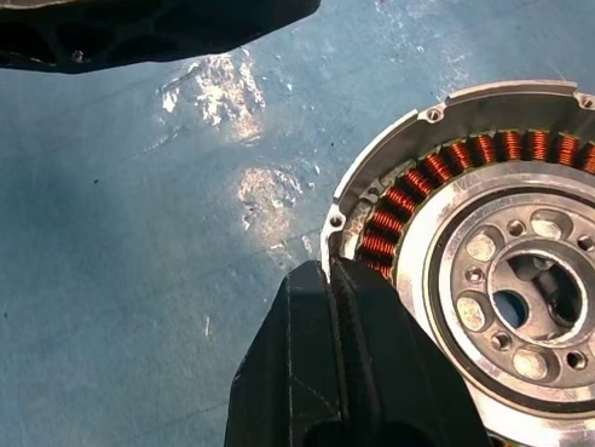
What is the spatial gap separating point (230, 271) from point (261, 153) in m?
0.04

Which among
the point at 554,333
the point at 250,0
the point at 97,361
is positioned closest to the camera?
the point at 250,0

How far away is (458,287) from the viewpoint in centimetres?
9.6

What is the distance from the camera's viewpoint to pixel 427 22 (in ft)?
0.49

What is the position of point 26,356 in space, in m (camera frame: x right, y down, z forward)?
(-0.071, 0.035, 0.120)

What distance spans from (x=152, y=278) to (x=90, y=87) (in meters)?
0.07

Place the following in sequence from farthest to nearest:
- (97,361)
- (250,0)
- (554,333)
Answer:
(97,361) > (554,333) > (250,0)

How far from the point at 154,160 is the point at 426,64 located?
0.282ft

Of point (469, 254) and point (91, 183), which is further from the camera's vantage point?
point (91, 183)

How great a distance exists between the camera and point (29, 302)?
125 millimetres

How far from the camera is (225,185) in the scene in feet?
0.44

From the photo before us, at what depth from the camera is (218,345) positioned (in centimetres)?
12.0

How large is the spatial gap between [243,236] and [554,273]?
7.4 centimetres

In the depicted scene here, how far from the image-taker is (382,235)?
10.3cm

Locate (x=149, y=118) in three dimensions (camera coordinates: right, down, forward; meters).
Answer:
(-0.045, -0.032, 0.143)

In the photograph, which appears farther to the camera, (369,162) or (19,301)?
(19,301)

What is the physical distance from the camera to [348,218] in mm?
106

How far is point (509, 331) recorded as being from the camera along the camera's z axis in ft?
0.30

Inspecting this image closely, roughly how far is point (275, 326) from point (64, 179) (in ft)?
0.31

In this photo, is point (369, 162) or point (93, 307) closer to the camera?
point (369, 162)

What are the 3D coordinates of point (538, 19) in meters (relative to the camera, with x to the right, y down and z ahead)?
(0.074, -0.062, 0.148)

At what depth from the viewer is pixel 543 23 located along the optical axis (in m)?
0.15

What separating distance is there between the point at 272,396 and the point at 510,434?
5.3cm
